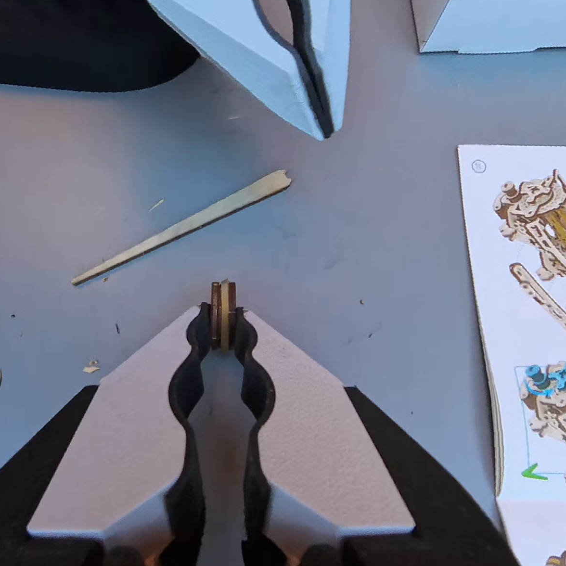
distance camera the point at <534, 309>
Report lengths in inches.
7.1 in
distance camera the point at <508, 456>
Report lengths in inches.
6.0 in
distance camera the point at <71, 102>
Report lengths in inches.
7.2 in
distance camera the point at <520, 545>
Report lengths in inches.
5.7 in
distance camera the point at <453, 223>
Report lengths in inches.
7.5 in
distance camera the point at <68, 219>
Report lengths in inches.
6.4 in
